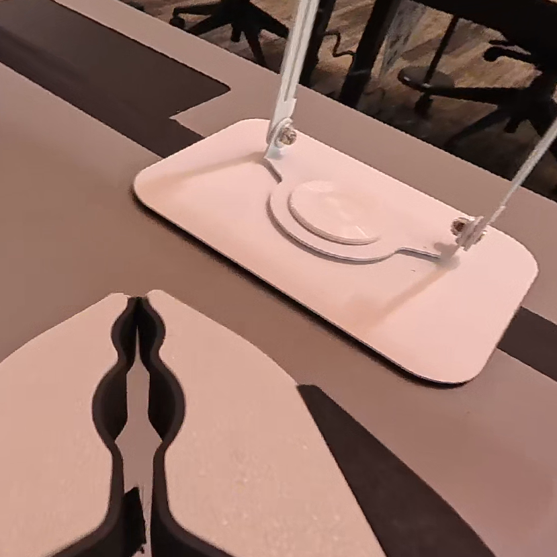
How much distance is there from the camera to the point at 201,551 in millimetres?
64

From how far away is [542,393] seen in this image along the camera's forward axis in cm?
31.1

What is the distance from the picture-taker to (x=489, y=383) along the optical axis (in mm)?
306

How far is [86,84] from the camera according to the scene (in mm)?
427
